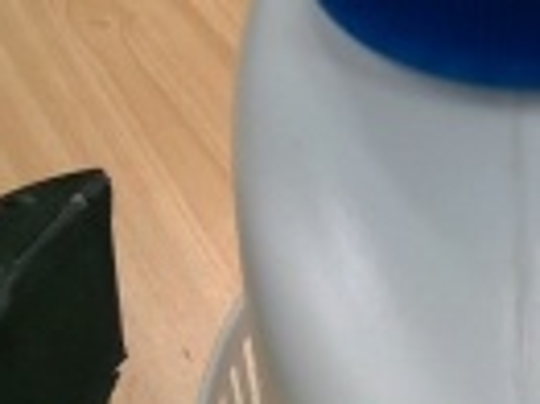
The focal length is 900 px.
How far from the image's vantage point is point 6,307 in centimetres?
7.6

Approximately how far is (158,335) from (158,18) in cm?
16.1

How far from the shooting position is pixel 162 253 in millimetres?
321

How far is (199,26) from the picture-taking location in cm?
39.6

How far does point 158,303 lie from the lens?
0.309 m

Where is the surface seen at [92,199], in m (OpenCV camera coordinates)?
(-0.017, 0.000, 0.092)

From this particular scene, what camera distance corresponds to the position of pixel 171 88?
1.223 feet

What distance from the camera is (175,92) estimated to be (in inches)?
14.62

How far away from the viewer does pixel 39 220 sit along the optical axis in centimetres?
8.6

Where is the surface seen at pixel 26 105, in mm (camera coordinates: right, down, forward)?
(-96, -39, 374)

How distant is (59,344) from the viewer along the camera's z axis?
3.34 inches

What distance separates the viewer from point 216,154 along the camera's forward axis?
0.348m

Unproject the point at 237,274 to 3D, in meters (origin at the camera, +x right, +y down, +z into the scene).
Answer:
(-0.010, 0.024, 0.313)
